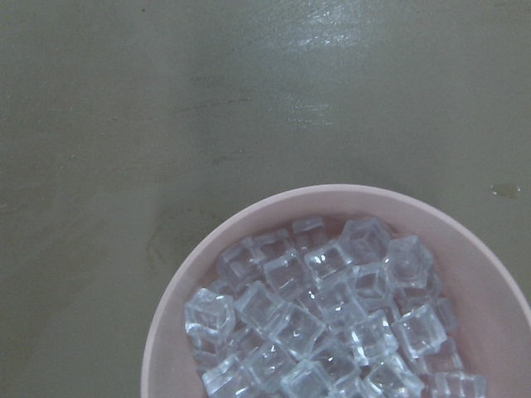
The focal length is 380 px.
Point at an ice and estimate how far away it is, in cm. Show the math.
Position in the image: (419, 331)
Edge pixels: (400, 343), (440, 322)
Apparent size = √((440 − 400)² + (343 − 322)²) = 45 px
True size ≈ 2.7 cm
Depth = focal length × true size / apparent size = 380 × 2.7 / 45 = 22.8 cm
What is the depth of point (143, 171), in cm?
30.1
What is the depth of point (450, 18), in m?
0.311
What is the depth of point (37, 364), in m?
0.286
